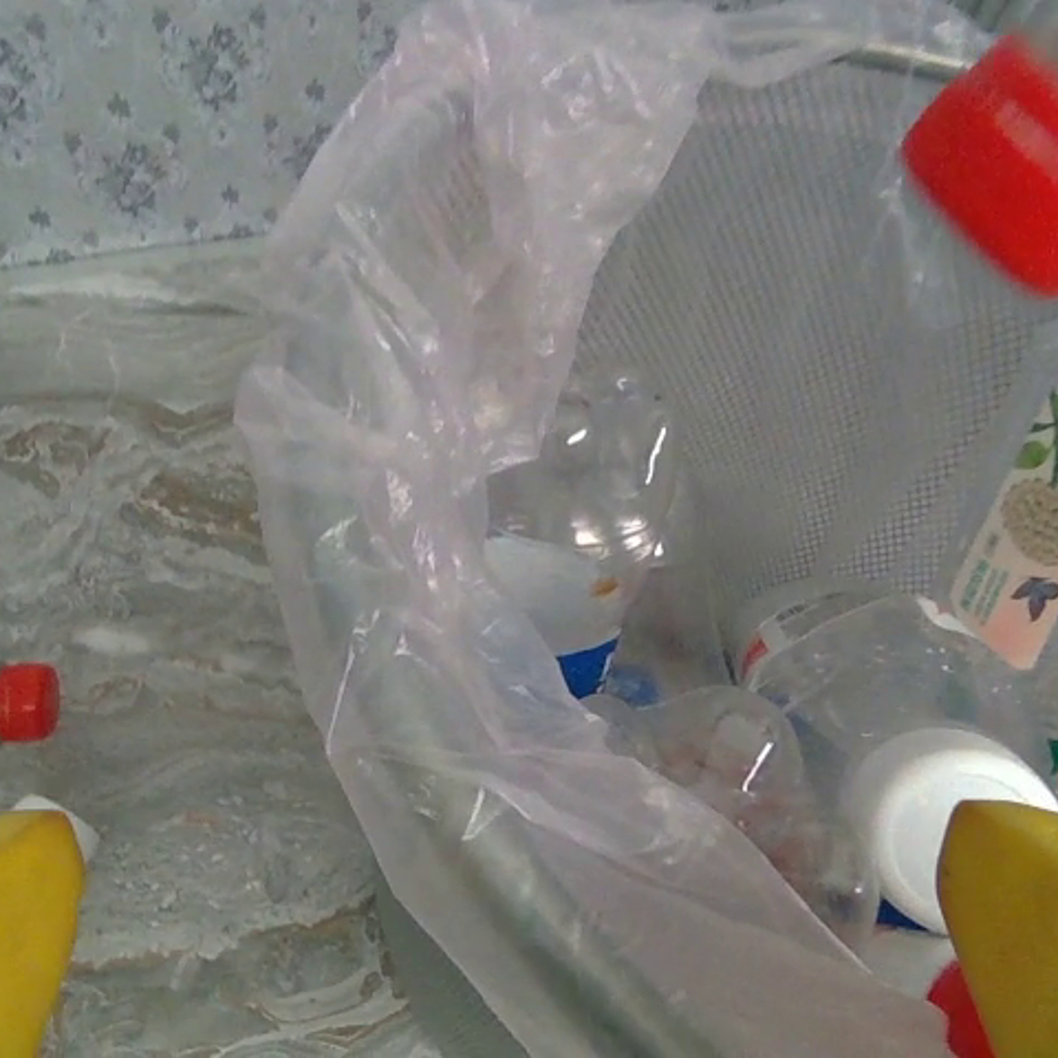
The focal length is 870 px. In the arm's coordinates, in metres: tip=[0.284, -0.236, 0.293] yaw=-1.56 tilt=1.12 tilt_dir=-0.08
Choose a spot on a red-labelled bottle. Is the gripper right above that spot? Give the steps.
Red-labelled bottle: pixel (1048, 153)
Where the gripper would land: (505, 855)
Error right in the image ≈ 0.053 m
Error up in the image ≈ 0.064 m
Image right, in the arm's axes = (cos(yaw), sin(yaw)) = (cos(-1.56), sin(-1.56)) = (0.011, -1.000)
Image up, in the arm's axes = (-sin(yaw), cos(yaw)) = (1.000, 0.011)
Move = error right * image right + error up * image up = 0.053 * (0.011, -1.000) + 0.064 * (1.000, 0.011) = (0.065, -0.052) m
New position = tip + move = (0.284, -0.236) + (0.065, -0.052) = (0.349, -0.288) m
Distance to move = sqrt(0.065^2 + (-0.052)^2) = 0.083 m
Lined up (within 0.02 m)? 0.083 >= 0.02, so no
